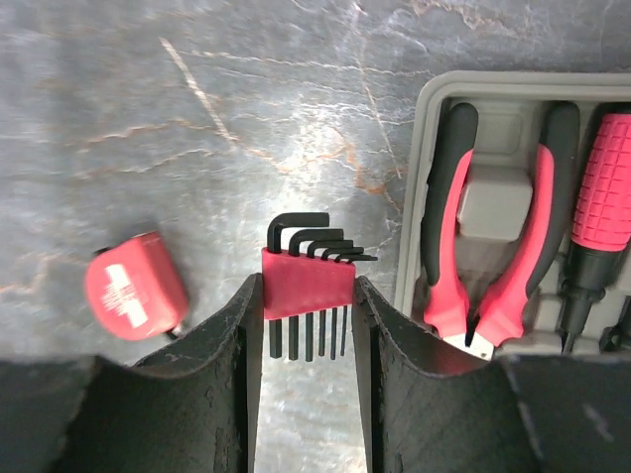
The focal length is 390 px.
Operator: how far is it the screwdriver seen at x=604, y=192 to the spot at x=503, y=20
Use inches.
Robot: Around 3.2 in, point to point.
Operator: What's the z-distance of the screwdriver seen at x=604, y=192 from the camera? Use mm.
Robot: I'd say 151 mm.
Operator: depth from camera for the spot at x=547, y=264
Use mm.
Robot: The depth is 163 mm.
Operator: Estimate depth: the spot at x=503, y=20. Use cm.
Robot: That's 16.3 cm.
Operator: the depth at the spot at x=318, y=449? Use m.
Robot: The camera is 0.259 m from the spot at x=318, y=449.
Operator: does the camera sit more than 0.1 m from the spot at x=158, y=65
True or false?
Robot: True
